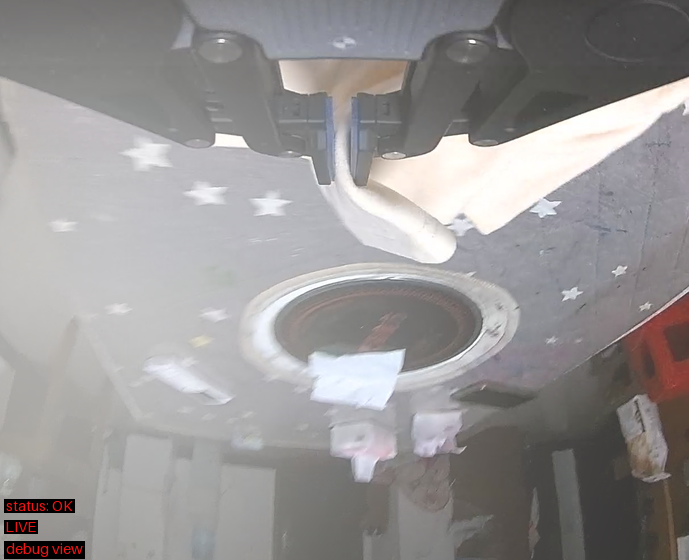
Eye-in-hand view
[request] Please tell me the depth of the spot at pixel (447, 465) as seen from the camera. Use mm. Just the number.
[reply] 3883
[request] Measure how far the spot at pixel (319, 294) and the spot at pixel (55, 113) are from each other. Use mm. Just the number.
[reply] 279
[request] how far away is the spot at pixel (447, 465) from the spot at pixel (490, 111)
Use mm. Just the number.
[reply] 4380
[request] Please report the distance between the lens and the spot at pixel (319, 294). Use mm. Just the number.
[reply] 399
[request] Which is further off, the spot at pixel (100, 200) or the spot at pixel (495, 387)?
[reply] spot at pixel (495, 387)
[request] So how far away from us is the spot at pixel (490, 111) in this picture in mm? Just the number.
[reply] 75
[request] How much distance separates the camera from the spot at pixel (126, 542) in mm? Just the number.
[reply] 3190
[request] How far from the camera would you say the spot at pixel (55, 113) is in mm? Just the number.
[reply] 212
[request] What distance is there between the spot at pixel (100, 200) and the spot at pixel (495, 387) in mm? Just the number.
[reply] 591
